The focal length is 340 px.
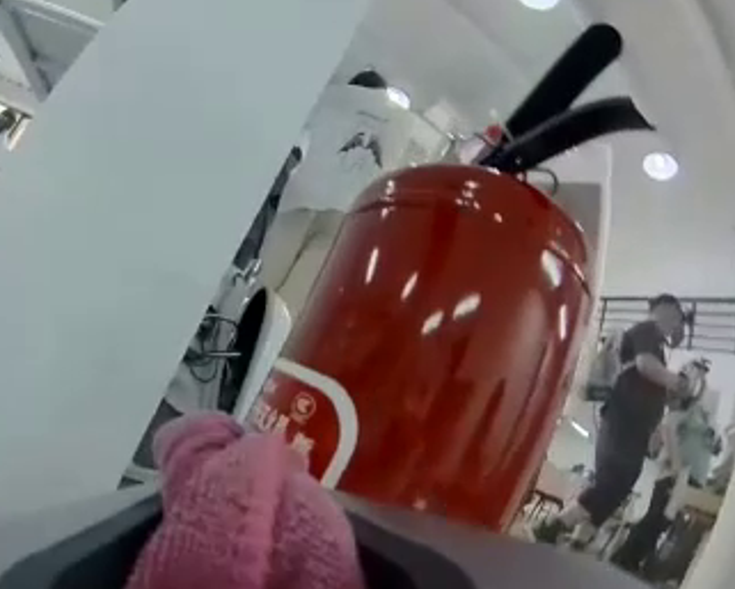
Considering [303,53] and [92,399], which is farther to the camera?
[303,53]

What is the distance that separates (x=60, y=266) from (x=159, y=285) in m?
0.110

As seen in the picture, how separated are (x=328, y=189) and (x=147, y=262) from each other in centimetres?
107.4

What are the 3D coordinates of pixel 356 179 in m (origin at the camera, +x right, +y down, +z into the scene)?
(-0.032, -0.449, 1.360)

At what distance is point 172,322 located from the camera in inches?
13.27

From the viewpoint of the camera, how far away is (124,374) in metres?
0.303

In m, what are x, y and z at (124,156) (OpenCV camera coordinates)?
(-0.253, -0.159, 0.303)

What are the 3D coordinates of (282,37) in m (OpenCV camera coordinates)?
(-0.092, -0.353, 0.411)

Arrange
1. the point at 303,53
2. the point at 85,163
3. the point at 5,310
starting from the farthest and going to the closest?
the point at 303,53 > the point at 85,163 > the point at 5,310

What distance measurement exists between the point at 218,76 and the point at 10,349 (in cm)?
40.2

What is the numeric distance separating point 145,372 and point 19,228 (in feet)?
0.698

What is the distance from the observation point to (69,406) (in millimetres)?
263

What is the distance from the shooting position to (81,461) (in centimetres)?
26.5

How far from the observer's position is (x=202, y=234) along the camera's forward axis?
0.357 metres

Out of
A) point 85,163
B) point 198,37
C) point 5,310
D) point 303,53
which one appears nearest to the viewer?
point 5,310

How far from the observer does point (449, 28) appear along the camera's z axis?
186.68 inches

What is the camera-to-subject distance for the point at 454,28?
4729 millimetres

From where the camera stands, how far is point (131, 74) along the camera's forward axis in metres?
0.303

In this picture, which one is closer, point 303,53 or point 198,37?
point 198,37

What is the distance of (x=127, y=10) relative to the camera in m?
0.292

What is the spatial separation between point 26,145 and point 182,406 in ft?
1.410

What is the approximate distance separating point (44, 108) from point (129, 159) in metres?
0.118

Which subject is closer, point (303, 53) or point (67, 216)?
point (67, 216)
